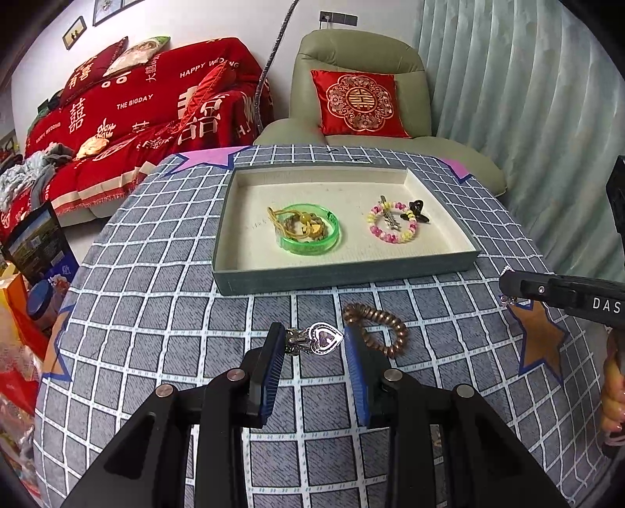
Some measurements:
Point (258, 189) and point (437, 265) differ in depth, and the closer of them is point (437, 265).
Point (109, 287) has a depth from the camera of 21.0 centimetres.
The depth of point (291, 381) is 17.0 centimetres.
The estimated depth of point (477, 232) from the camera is 32.2 centimetres.
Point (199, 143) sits 75.2 centimetres from the camera.
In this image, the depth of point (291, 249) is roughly 25.1 centimetres.
